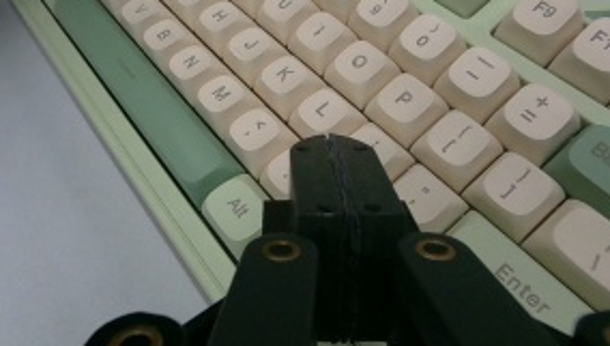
Query: Quick one: depth of pixel (102, 102)?
(A) 234 millimetres (B) 162 millimetres (C) 111 millimetres
Result: (B)
Query: Can you tell how far pixel (492, 151) is from the camera?
(A) 242 millimetres (B) 63 millimetres (C) 123 millimetres (D) 474 millimetres
Result: (C)
Query: Can you tell me which is farther away, pixel (533, 188) or pixel (190, 203)?
(A) pixel (190, 203) (B) pixel (533, 188)
Result: (A)
Query: Tell me whether pixel (376, 316) is closer to the camera than pixel (144, 104).
(A) Yes (B) No
Result: (A)
Query: Not the pixel distance, the real one: how far is pixel (533, 188) from pixel (144, 104)?
(A) 118 millimetres (B) 238 millimetres
Result: (A)
Query: What's the camera depth reading for pixel (273, 5)?
(A) 340 millimetres (B) 725 millimetres (C) 1542 millimetres (D) 160 millimetres
Result: (D)
